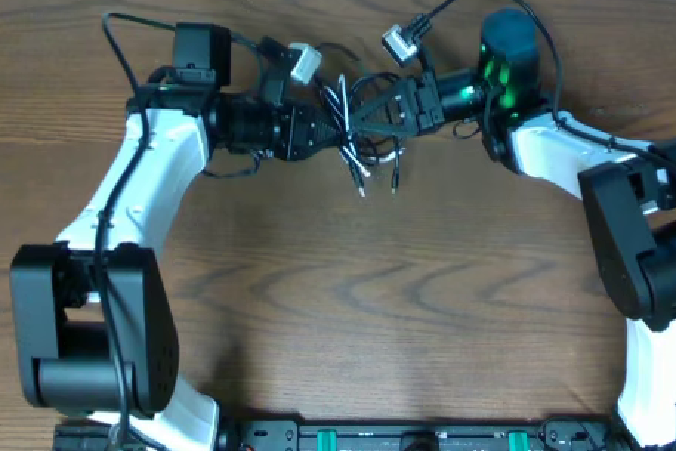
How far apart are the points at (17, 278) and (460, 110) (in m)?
0.49
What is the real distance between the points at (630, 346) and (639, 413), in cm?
8.1
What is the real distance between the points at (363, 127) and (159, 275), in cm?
36.5
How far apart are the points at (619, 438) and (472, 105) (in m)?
0.39
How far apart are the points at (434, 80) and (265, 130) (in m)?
0.19
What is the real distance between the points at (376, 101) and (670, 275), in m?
0.38
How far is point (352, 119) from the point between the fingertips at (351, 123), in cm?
0.6
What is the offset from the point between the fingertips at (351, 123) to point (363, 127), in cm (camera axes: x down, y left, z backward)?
0.6, -1.4, 0.6
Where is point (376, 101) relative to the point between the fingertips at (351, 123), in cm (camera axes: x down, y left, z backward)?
-2.5, -2.9, 0.9
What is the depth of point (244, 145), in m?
0.73
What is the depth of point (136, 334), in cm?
45.1
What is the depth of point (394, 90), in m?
0.77
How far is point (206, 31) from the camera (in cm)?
67.8
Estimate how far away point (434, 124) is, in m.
0.74
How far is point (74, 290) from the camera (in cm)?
49.1
